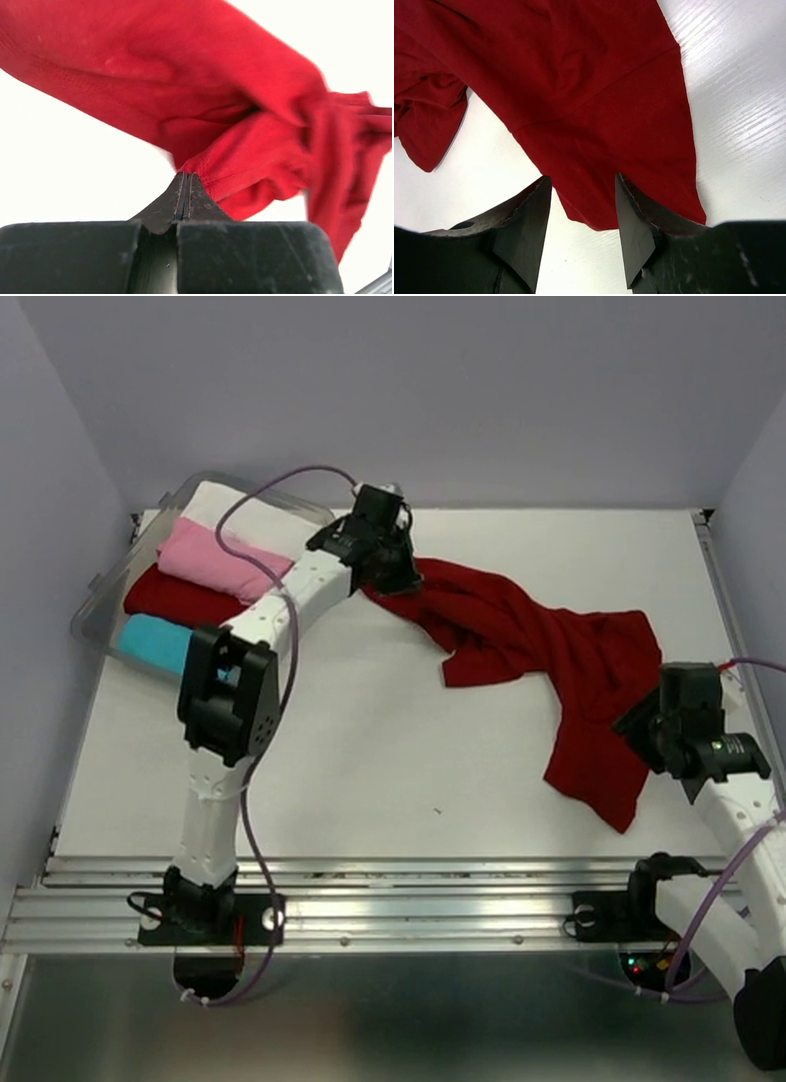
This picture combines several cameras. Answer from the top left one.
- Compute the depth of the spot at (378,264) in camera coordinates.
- About 55.5 cm.
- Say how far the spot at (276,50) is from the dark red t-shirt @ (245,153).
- I'd say 10.2 cm.
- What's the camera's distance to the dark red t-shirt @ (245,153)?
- Looks like 24.6 cm.
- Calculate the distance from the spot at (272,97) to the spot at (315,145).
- It comes to 10.7 cm.
